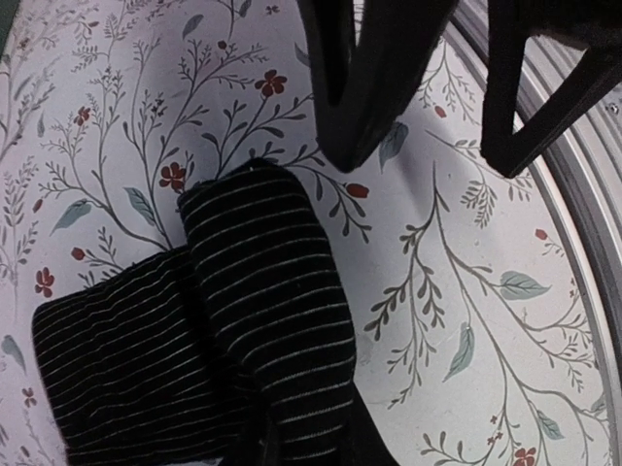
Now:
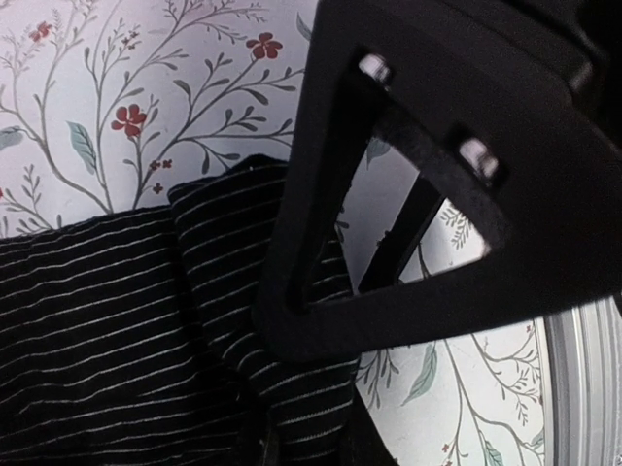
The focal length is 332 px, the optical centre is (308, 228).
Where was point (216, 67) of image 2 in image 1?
[233, 114]
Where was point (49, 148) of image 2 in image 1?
[114, 211]
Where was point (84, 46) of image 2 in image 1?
[121, 121]
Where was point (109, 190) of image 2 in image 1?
[168, 236]
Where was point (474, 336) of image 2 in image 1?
[511, 308]
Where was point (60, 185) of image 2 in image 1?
[129, 239]
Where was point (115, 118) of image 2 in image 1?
[161, 177]
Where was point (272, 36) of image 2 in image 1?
[276, 72]
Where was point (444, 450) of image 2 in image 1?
[493, 422]
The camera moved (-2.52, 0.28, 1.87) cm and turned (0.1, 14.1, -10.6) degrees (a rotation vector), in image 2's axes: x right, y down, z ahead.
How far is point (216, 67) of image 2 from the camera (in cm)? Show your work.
In image 1: (233, 114)
Lens distortion: too large to triangulate
Depth by eye: about 13.4 cm
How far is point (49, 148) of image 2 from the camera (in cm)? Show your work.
In image 1: (114, 211)
Lens distortion: too large to triangulate
Depth by eye: about 10.4 cm
